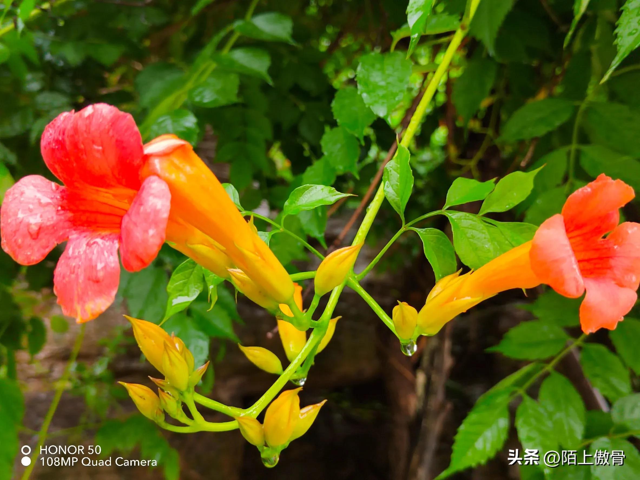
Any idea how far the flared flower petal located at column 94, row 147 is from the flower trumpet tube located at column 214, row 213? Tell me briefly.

I get 3.4 cm.

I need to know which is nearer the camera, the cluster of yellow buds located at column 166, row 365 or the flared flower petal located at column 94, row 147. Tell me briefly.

That's the flared flower petal.

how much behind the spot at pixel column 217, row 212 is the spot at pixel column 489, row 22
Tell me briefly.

Something like 6.6 cm.

